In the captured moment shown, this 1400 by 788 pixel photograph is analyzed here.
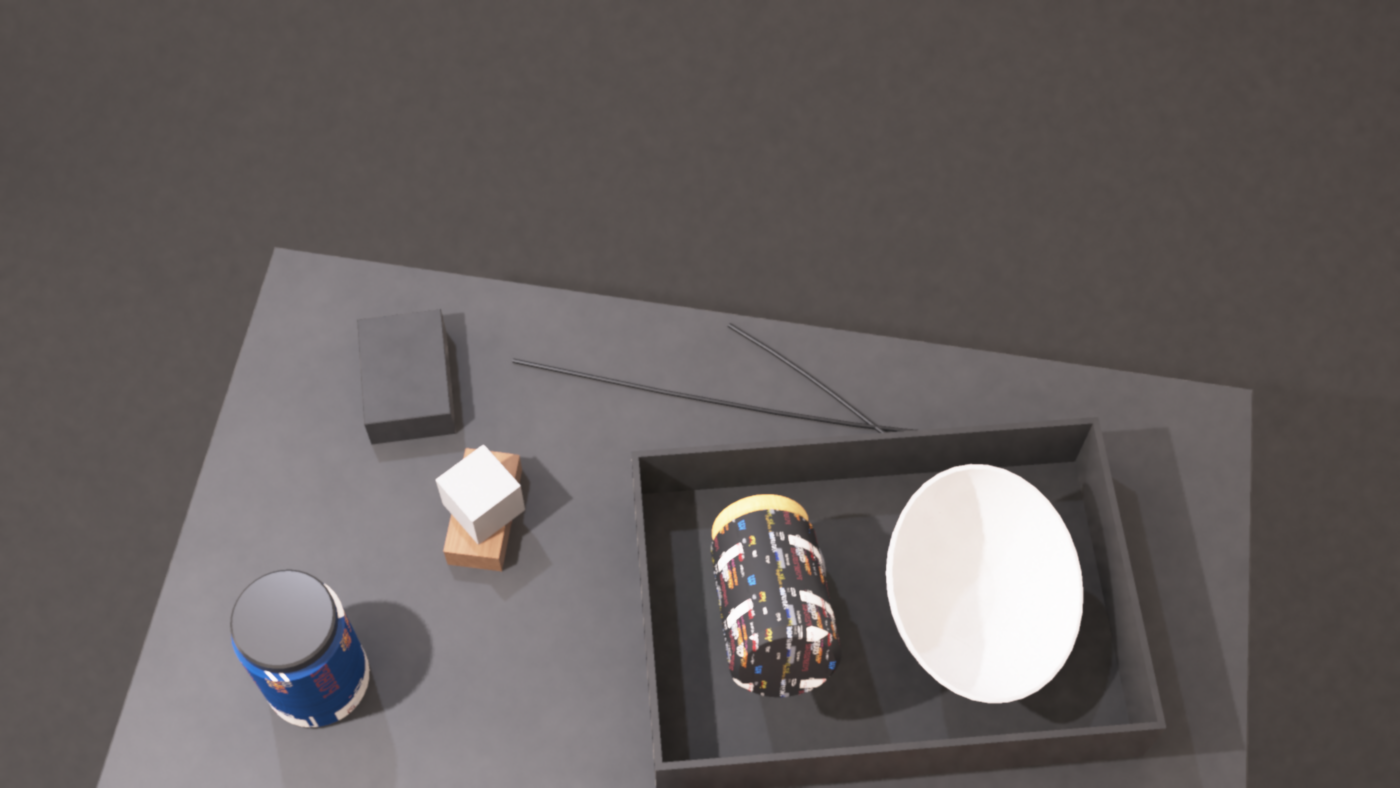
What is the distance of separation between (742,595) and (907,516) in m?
0.143

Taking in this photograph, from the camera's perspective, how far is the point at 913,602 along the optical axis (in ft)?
4.322

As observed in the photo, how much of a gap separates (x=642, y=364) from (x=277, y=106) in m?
1.206

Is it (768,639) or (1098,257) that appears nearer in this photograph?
(768,639)

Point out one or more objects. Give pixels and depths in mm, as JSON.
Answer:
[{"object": "block", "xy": [481, 494], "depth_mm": 1357}]

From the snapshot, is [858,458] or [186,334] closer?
[858,458]

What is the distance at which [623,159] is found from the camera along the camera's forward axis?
8.052 ft

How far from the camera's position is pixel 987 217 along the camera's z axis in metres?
2.414

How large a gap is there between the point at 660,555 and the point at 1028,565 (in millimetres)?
297

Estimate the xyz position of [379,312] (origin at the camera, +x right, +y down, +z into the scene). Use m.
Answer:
(-0.284, -0.072, 1.521)

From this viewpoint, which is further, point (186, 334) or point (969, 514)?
point (186, 334)

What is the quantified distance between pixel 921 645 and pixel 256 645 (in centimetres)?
49.1

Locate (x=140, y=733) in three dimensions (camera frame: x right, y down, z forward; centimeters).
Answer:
(-43.7, 26.5, 134.1)

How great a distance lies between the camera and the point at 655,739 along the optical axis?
1.266m

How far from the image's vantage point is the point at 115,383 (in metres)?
2.278

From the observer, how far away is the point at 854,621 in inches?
54.61

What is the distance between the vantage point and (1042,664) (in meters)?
1.321

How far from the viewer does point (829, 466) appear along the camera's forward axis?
4.664 ft
